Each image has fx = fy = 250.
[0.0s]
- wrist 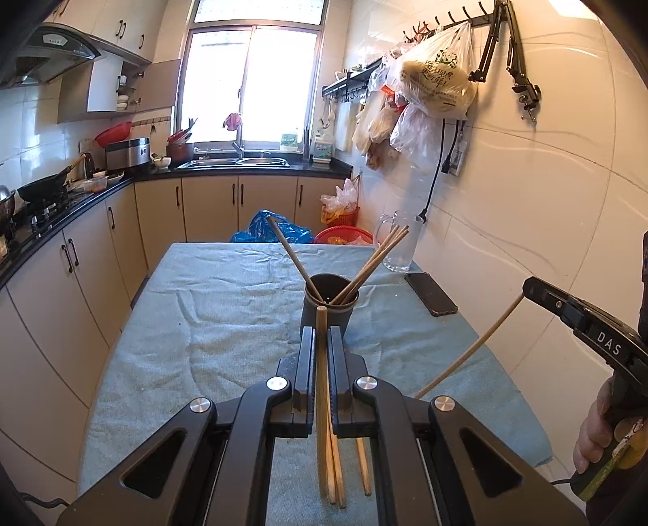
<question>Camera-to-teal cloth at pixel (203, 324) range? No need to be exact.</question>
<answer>Roughly 397 millimetres.</answer>
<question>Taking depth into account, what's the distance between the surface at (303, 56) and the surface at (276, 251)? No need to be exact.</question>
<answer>approx 1955 millimetres</answer>
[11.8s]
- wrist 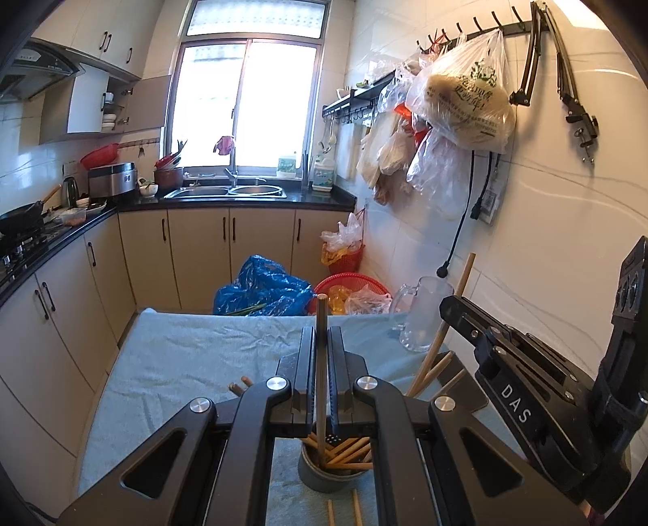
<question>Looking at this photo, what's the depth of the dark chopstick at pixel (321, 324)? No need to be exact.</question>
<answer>118 millimetres, roughly.</answer>
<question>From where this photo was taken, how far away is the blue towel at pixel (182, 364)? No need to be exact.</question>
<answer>Close to 379 millimetres.</answer>
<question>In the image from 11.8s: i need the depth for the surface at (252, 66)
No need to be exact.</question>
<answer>Estimated at 1388 millimetres.</answer>
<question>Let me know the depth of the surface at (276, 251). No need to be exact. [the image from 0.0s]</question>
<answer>662 millimetres, roughly.</answer>
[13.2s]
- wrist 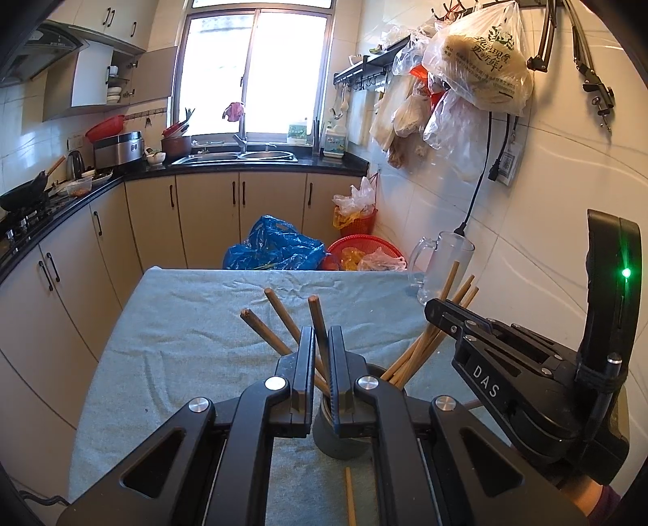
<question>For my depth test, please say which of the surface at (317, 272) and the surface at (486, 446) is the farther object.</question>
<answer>The surface at (317, 272) sits farther back.</answer>
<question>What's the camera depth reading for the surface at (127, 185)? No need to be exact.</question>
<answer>Looks like 1058 millimetres.</answer>
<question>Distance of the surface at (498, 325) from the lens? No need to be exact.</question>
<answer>145 millimetres, roughly.</answer>
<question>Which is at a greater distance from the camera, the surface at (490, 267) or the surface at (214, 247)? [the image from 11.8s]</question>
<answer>The surface at (214, 247) is farther.</answer>
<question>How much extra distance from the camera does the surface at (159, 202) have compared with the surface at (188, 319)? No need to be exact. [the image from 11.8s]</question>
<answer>Roughly 660 millimetres farther from the camera.</answer>
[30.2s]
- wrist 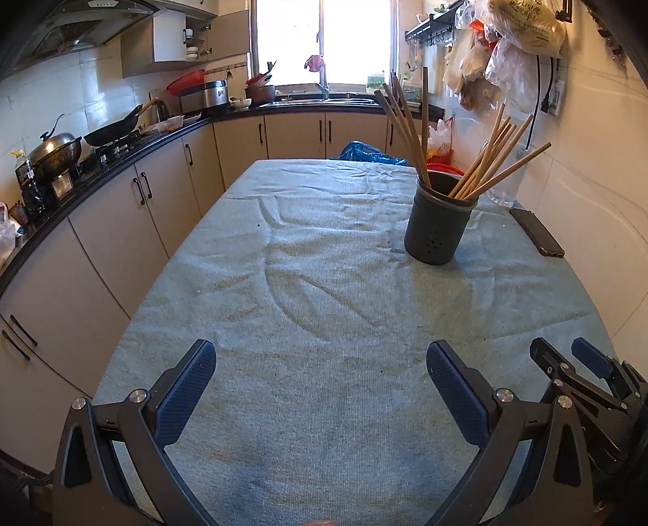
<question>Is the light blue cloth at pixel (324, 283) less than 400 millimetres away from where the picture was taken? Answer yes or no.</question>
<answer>Yes.</answer>
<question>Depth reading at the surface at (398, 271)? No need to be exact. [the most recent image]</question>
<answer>The depth is 300 millimetres.</answer>
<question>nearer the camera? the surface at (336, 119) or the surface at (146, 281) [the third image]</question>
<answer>I'd say the surface at (146, 281).</answer>
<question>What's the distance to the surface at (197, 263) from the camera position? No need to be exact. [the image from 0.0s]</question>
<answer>The depth is 557 millimetres.</answer>
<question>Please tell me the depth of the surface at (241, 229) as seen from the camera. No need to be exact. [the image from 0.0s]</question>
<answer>I'd estimate 1569 millimetres.</answer>
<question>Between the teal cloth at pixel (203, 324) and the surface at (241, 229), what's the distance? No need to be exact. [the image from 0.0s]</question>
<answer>Straight line: 1268 millimetres.</answer>
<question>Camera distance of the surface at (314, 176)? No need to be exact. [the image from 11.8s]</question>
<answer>It's about 1703 millimetres away.</answer>
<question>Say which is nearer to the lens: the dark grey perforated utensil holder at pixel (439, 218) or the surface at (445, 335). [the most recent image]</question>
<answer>The surface at (445, 335) is nearer the lens.</answer>
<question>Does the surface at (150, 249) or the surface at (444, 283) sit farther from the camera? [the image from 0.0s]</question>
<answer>The more distant is the surface at (150, 249).</answer>
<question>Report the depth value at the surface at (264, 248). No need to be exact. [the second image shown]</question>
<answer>Close to 1417 millimetres.</answer>
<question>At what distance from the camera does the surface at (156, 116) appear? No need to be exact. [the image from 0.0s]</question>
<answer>I'd say 1391 millimetres.</answer>
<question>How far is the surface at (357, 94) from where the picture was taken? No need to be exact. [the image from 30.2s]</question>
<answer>The surface at (357, 94) sits about 1569 millimetres away.</answer>
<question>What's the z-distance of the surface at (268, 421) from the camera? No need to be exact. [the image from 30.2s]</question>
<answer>I'd estimate 168 millimetres.</answer>
